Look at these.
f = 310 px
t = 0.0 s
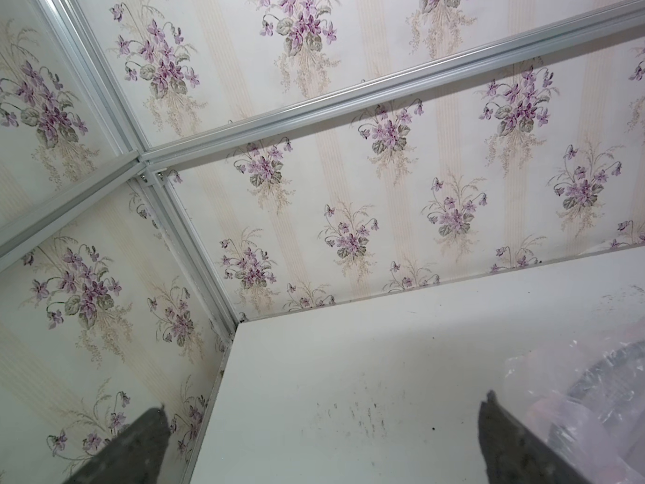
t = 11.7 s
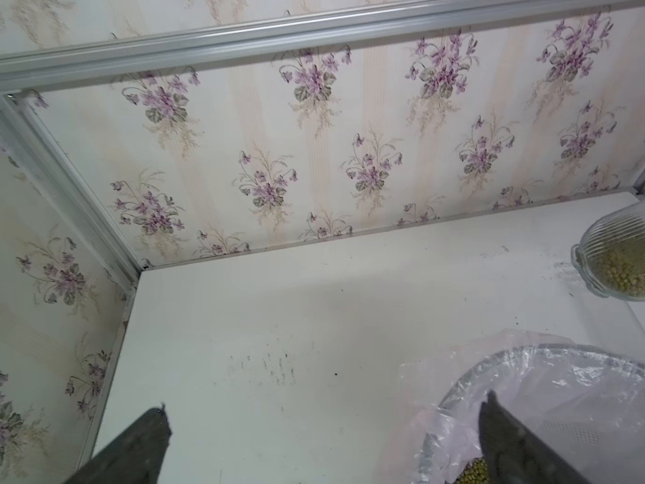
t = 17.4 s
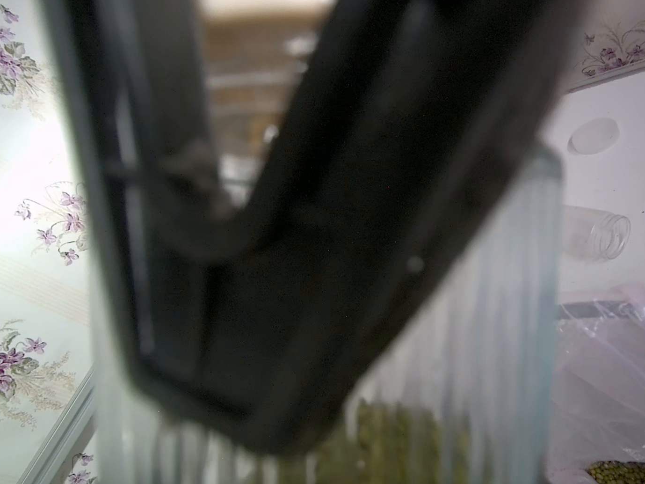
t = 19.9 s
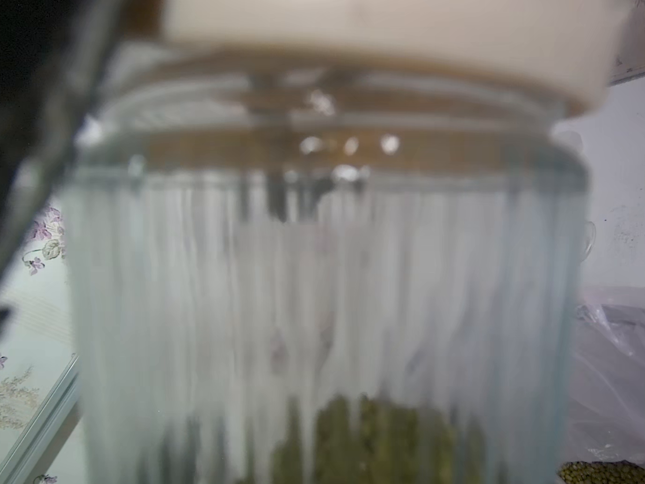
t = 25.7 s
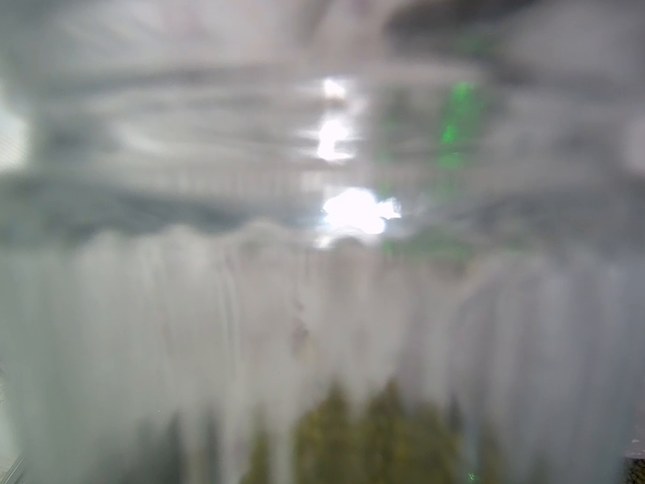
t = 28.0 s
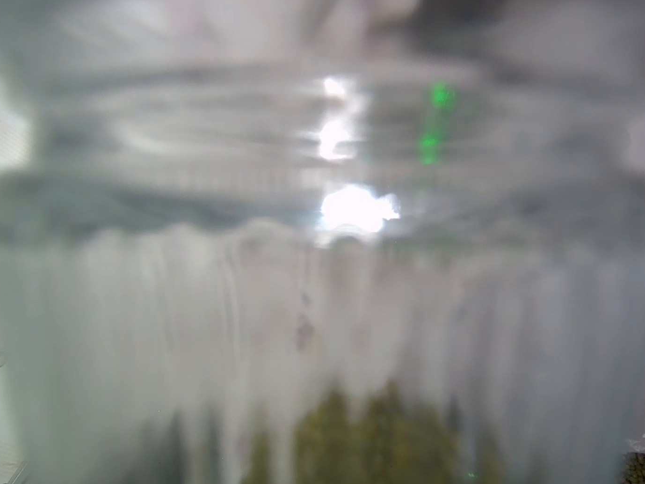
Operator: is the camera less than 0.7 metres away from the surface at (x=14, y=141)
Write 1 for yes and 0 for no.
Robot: 1
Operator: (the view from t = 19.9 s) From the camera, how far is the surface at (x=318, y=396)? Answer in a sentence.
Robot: The camera is separated from the surface at (x=318, y=396) by 0.129 metres.
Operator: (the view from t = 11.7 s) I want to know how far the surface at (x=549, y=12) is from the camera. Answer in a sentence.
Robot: The camera depth at the surface at (x=549, y=12) is 0.493 metres.
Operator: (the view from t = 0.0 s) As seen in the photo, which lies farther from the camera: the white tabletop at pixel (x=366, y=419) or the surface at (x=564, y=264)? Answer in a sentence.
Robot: Measured from the camera, the farther of the white tabletop at pixel (x=366, y=419) and the surface at (x=564, y=264) is the surface at (x=564, y=264).
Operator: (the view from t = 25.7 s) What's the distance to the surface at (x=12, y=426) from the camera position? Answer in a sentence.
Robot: The camera sees the surface at (x=12, y=426) at a depth of 0.445 metres.
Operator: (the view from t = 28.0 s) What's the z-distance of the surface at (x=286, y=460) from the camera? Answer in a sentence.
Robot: The camera is separated from the surface at (x=286, y=460) by 0.178 metres.
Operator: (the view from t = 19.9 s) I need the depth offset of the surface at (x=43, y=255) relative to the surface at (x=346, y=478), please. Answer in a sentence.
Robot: Seen from the camera, the surface at (x=43, y=255) lies further off than the surface at (x=346, y=478) by about 0.379 metres.
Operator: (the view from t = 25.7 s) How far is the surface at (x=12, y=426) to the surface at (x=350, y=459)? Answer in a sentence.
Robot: The vector from the surface at (x=12, y=426) to the surface at (x=350, y=459) has a length of 0.613 metres.
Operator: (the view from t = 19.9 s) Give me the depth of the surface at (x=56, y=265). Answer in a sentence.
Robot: The camera depth at the surface at (x=56, y=265) is 0.452 metres.
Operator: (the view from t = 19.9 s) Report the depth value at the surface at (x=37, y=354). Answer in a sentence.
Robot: The surface at (x=37, y=354) lies at roughly 0.436 metres from the camera.
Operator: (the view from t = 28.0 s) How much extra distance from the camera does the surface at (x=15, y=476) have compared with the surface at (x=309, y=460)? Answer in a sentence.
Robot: Measured from the camera, the surface at (x=15, y=476) sits behind the surface at (x=309, y=460) by 0.373 metres.
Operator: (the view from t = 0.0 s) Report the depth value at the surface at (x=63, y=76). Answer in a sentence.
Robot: The surface at (x=63, y=76) sits 0.443 metres from the camera.
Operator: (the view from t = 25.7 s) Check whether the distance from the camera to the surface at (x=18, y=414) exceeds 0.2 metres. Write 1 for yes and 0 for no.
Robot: 1
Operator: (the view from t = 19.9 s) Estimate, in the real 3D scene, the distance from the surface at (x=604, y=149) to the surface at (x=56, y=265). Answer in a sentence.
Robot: The surface at (x=604, y=149) and the surface at (x=56, y=265) sit about 0.819 metres from each other.
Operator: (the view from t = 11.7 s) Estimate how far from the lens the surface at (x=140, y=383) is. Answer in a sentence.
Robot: Looking through the camera, the surface at (x=140, y=383) is about 0.511 metres away.
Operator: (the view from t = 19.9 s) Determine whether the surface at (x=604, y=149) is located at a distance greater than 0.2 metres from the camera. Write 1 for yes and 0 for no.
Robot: 1
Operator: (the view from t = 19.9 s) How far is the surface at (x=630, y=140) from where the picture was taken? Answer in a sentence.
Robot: The estimated depth of the surface at (x=630, y=140) from the camera is 0.450 metres.
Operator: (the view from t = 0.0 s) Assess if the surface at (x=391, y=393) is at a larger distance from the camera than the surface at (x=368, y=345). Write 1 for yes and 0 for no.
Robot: 0
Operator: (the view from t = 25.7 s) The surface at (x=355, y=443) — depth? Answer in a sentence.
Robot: The camera depth at the surface at (x=355, y=443) is 0.165 metres.
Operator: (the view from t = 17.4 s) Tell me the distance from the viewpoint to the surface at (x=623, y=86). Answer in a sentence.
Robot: The surface at (x=623, y=86) appears at a camera distance of 0.508 metres.
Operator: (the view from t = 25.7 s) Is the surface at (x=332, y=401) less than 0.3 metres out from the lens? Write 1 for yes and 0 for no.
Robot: 1
